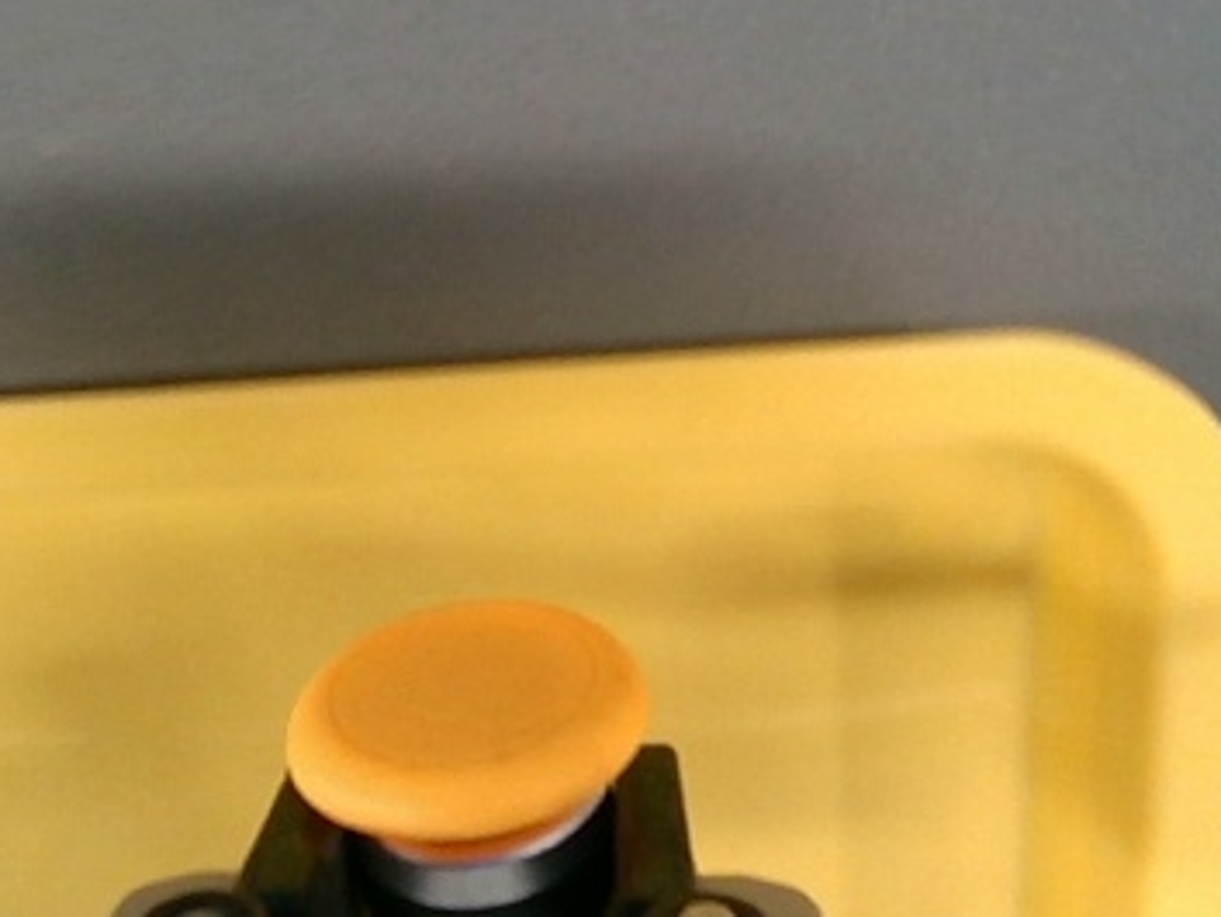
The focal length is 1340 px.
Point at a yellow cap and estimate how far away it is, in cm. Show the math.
Location: (461, 728)
Opposite edges: (288, 730), (641, 730)
Size in the image = 641 - 288 = 353 px
Physical size ≈ 3.7 cm
Distance from the camera = focal length × physical size / size in the image = 1340 × 3.7 / 353 = 14.0 cm
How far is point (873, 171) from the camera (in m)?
0.192
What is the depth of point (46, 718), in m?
0.225
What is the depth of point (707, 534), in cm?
20.8
